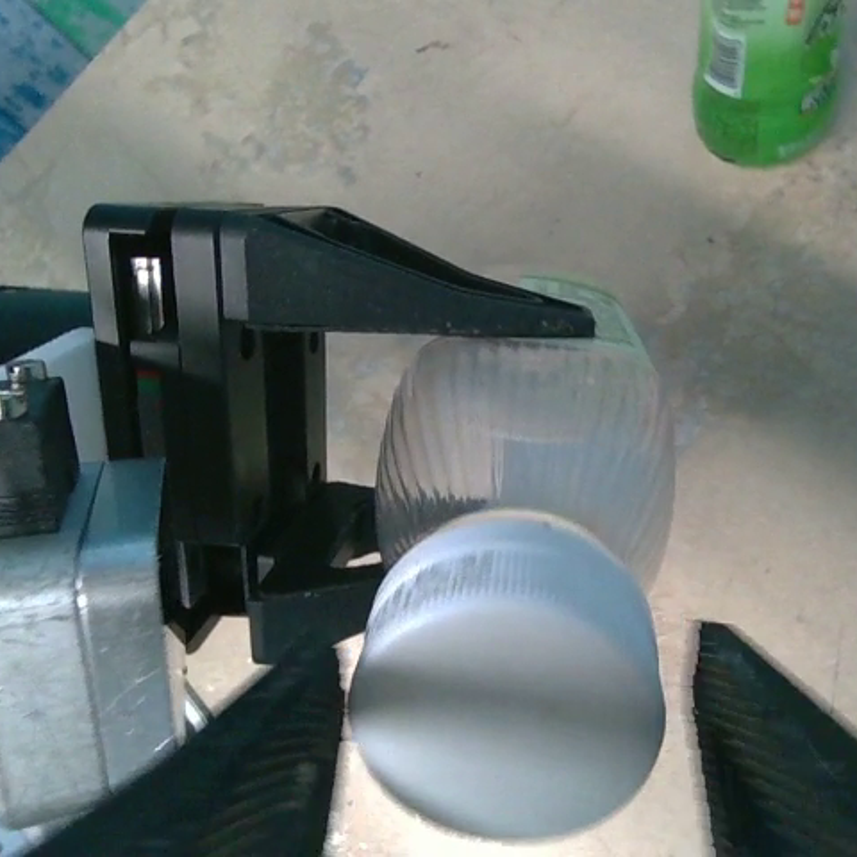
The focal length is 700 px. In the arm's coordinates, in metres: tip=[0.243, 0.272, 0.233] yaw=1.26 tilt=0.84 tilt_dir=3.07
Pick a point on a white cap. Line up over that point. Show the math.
White cap: pixel (509, 698)
Going straight down, the gripper lands at: (519, 662)
Gap right in the image: about 0.001 m
Gap up in the image: about -0.004 m
Image right, in the arm's axes = (cos(yaw), sin(yaw)) = (cos(1.26), sin(1.26)) = (0.306, 0.952)
Image up, in the arm's axes = (-sin(yaw), cos(yaw)) = (-0.952, 0.306)
Move = gap right * image right + gap up * image up = 0.001 * (0.306, 0.952) + (-0.004) * (-0.952, 0.306) = (0.004, 0.000) m
New position = tip + move = (0.243, 0.272) + (0.004, 0.000) = (0.247, 0.272) m
Distance to move = sqrt(0.004^2 + 0.000^2) = 0.004 m
Lined up already (within 0.02 m)? 0.004 < 0.02, so yes
